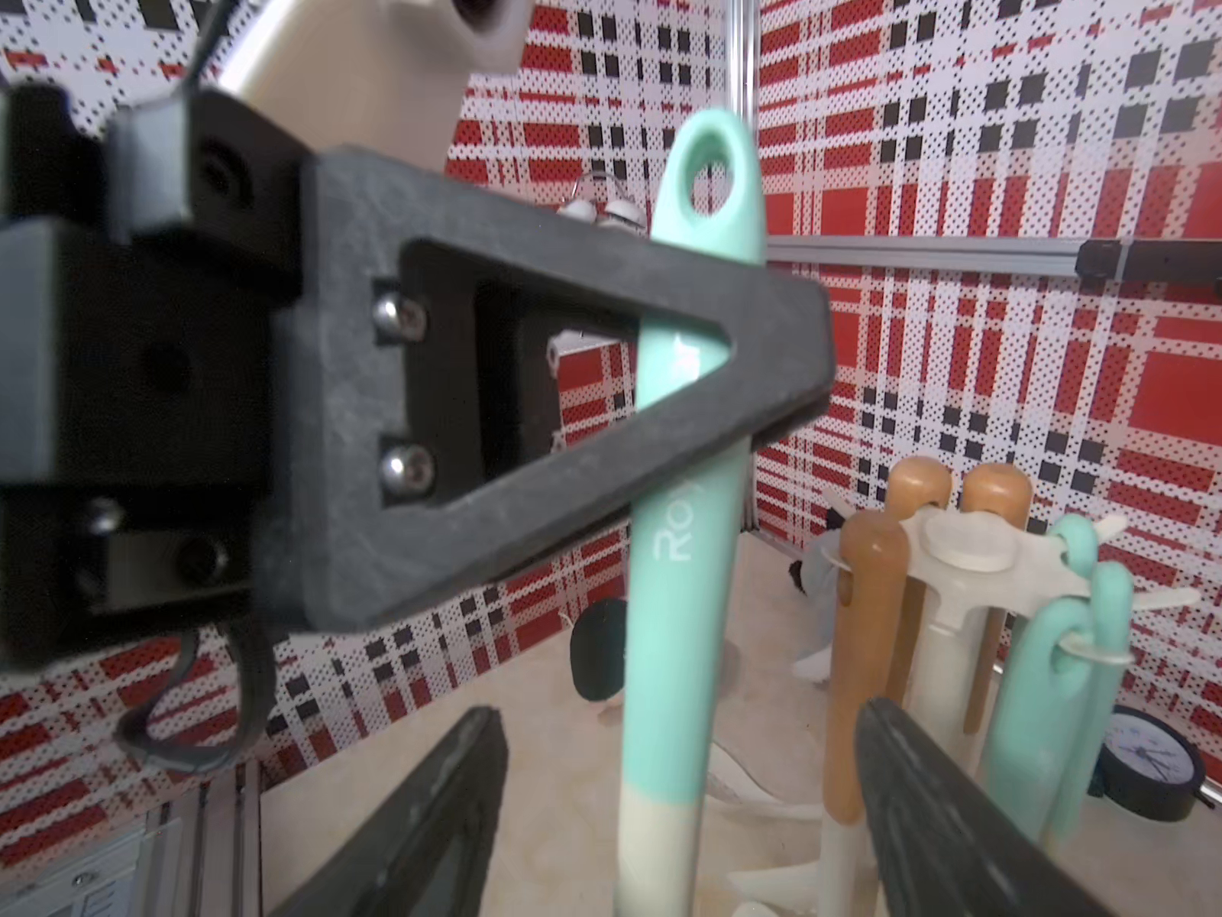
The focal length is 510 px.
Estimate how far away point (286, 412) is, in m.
0.077
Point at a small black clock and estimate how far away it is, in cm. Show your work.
Location: (1151, 766)
Opposite edges: (1134, 812), (1166, 723)
Apparent size = sqrt((1166 - 1134)^2 + (812 - 723)^2) = 95 px
True size: about 9.1 cm
Distance = focal length * true size / apparent size = 510 * 9.1 / 95 = 48.9 cm
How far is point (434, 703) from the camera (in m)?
0.628
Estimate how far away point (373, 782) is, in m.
0.541
